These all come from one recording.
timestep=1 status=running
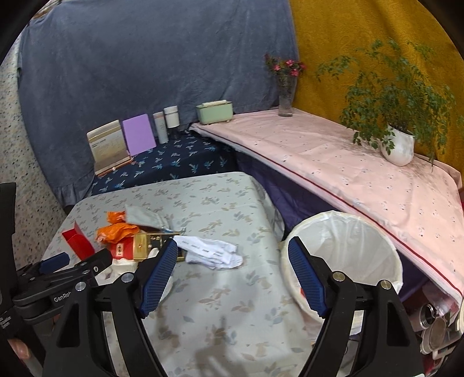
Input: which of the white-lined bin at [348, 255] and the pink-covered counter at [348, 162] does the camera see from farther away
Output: pink-covered counter
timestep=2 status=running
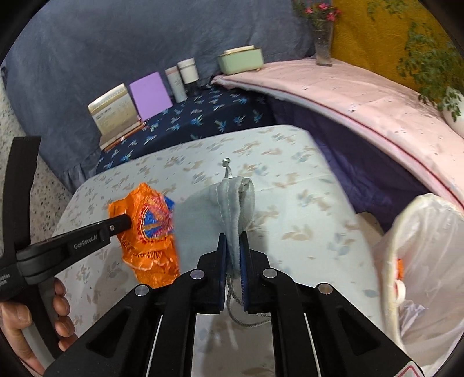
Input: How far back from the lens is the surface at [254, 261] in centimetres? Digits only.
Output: 8.7
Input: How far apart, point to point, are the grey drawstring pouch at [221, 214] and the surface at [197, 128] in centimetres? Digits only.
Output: 52.5
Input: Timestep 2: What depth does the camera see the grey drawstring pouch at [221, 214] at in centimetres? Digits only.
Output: 12.0
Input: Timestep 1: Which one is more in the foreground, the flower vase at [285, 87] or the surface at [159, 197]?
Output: surface at [159, 197]
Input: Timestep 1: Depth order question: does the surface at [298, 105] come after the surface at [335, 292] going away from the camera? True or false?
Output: True.
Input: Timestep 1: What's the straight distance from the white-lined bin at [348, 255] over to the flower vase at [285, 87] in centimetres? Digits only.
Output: 101.6
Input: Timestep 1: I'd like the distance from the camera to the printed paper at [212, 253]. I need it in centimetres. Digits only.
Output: 29.4
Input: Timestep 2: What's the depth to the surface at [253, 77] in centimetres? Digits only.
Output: 53.6
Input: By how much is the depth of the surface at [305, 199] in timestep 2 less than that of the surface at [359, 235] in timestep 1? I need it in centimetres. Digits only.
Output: 12.3
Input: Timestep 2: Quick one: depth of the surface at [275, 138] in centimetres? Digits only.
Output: 31.6
